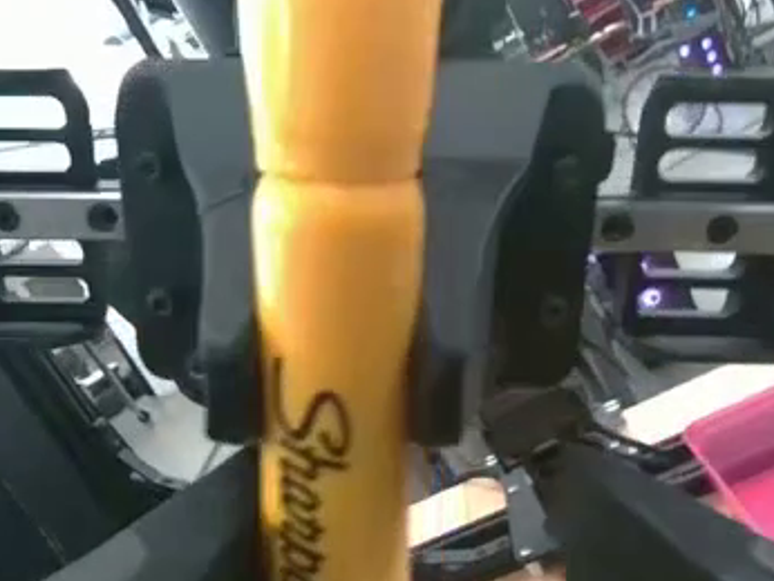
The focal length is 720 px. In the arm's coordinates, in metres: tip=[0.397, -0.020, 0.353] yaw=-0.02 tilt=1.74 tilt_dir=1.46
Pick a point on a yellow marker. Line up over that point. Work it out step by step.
Yellow marker: pixel (338, 18)
Where the gripper would land: (414, 488)
Gap right in the picture ≈ 0.017 m (measured in the arm's xy plane; from this camera angle, the point appears left of the landing spot)
Gap up in the picture ≈ -0.036 m (measured in the arm's xy plane; from this camera angle, the point appears above the landing spot)
Picture right, in the arm's axes = (cos(yaw), sin(yaw)) = (cos(-0.02), sin(-0.02)) = (1.000, -0.020)
Picture up, in the arm's axes = (-sin(yaw), cos(yaw)) = (0.020, 1.000)
Move = gap right × picture right + gap up × picture up = 0.017 × (1.000, -0.020) + (-0.036) × (0.020, 1.000) = (0.016, -0.036) m
New position = tip + move = (0.397, -0.020) + (0.016, -0.036) = (0.413, -0.056) m
Distance to move = √(0.016² + (-0.036)²) = 0.039 m
Lined up before moving (within 0.02 m)? 0.039 ≥ 0.02, so no
